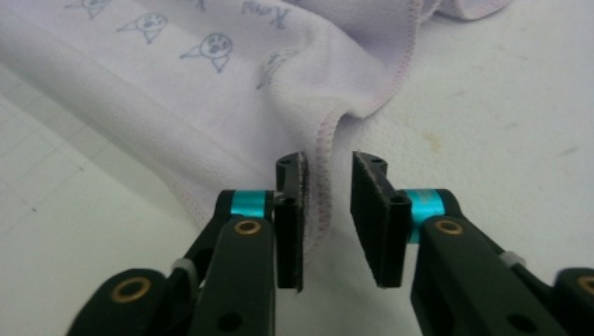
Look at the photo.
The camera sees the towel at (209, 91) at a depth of 6 in.
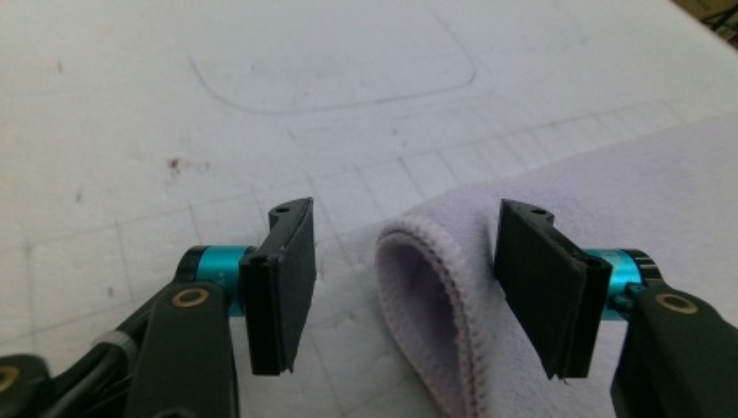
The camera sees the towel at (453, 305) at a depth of 3 in.
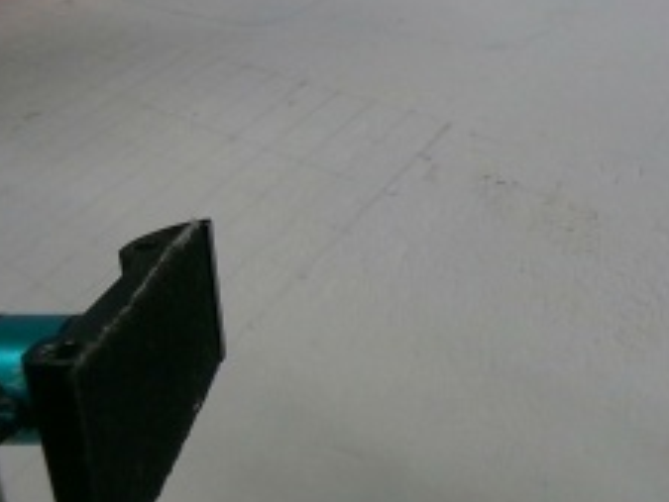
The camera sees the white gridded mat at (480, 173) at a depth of 9 in.
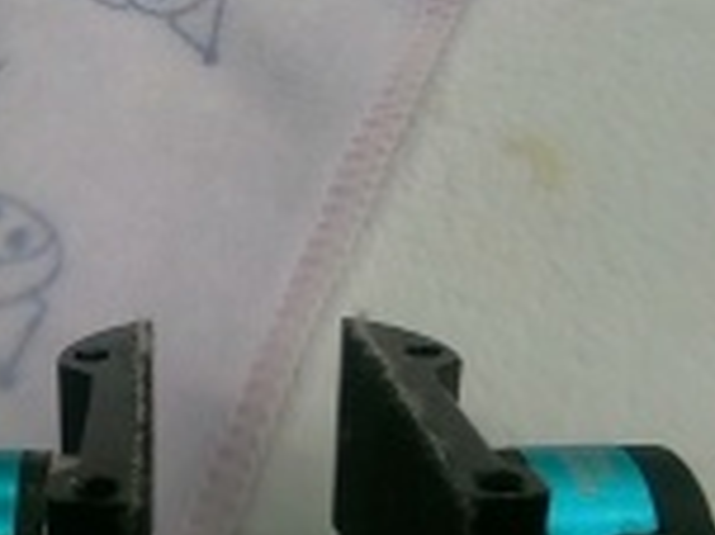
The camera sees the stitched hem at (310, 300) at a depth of 5 in.
